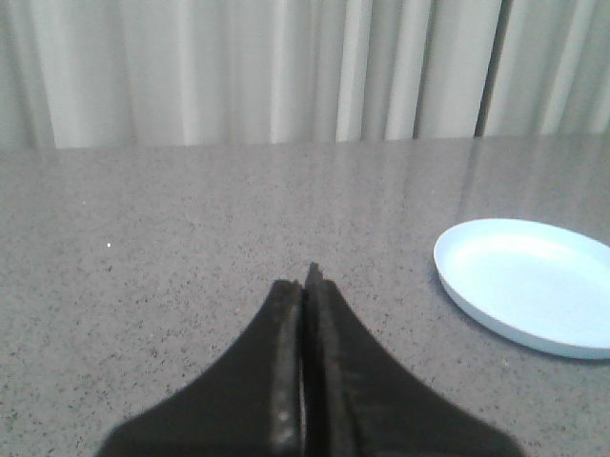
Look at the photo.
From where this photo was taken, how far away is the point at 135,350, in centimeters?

I'd say 33.2 centimetres.

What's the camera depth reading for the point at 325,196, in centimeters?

Looks like 57.0 centimetres.

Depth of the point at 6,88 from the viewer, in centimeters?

Estimated at 63.7 centimetres.

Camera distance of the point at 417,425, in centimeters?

Roughly 6.2 centimetres from the viewpoint.

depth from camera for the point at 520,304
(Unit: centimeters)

It's about 39.0 centimetres away.

